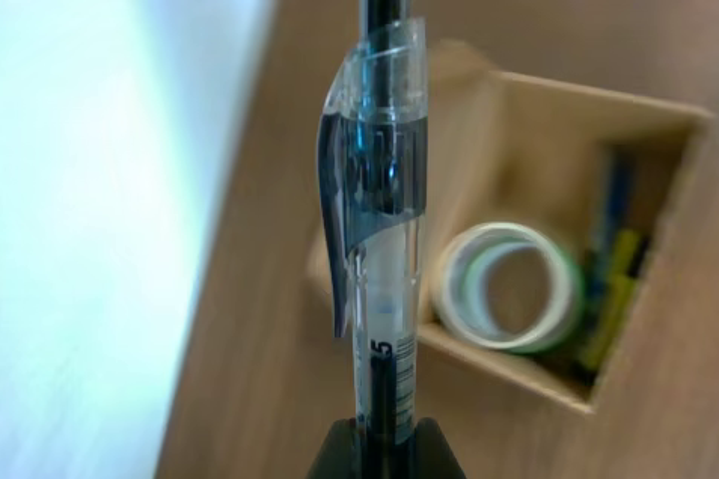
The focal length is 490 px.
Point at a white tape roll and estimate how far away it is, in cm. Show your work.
Location: (493, 240)
Edge pixels: (439, 260), (578, 317)
Size in pixels = sqrt((578 - 439)**2 + (317 - 260)**2) = 150 px
Physical size ~ 11.1 cm
Distance from the camera = focal length * physical size / size in pixels = 490 * 11.1 / 150 = 36.3 cm
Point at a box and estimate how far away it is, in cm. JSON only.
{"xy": [520, 127], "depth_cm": 41.2}
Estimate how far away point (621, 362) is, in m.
0.38
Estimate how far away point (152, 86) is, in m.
0.46
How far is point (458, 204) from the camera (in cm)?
37.9
